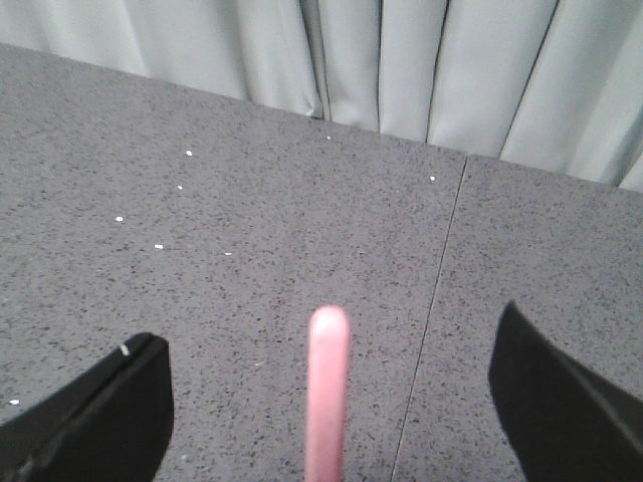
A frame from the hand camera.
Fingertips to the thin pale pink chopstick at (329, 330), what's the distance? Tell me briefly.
It measures 26 mm.
